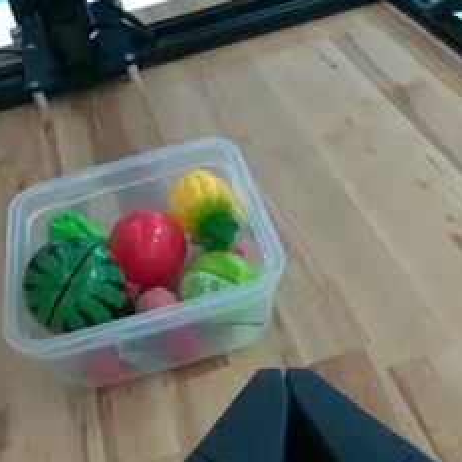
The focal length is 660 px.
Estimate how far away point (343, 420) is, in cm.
8.4
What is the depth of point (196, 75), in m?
0.696
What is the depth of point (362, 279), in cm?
44.6
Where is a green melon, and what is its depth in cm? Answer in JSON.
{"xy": [71, 283], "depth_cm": 38.4}
